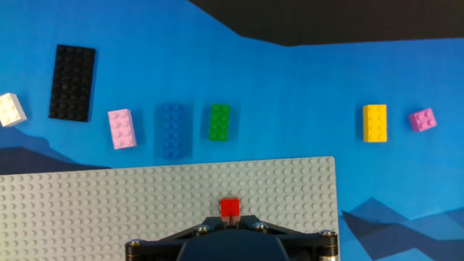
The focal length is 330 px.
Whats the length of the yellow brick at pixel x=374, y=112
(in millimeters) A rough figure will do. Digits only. 32
